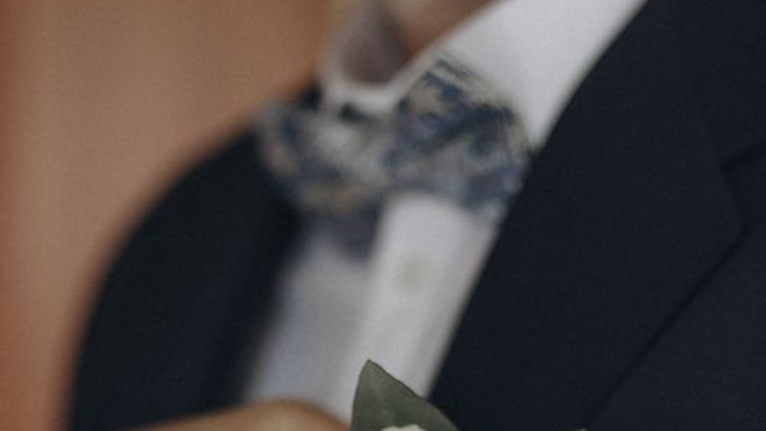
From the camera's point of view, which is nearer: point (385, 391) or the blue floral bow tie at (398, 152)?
point (385, 391)
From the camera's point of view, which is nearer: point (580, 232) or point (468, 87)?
point (580, 232)
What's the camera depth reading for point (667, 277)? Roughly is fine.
52 centimetres
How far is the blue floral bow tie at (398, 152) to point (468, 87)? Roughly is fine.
7 centimetres
